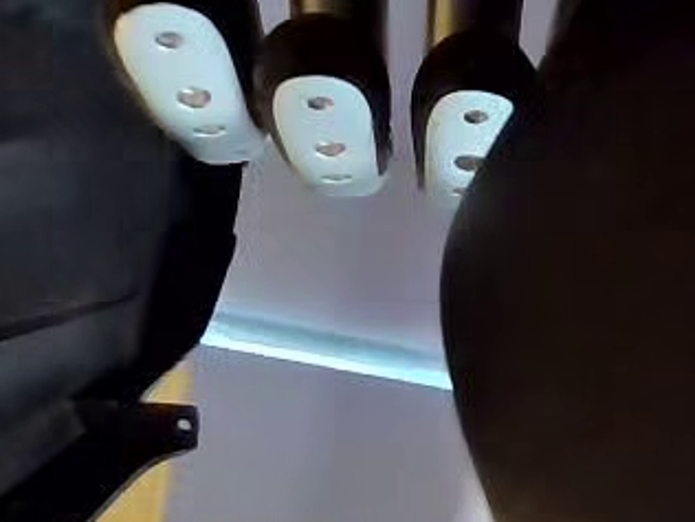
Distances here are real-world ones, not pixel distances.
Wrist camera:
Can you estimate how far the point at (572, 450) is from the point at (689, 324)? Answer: roughly 23 mm
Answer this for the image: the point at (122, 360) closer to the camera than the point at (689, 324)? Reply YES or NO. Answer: NO
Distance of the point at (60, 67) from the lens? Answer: roughly 183 mm
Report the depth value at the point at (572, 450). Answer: roughly 74 mm
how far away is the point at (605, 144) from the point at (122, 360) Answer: roughly 167 mm
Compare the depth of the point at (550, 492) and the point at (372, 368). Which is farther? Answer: the point at (372, 368)
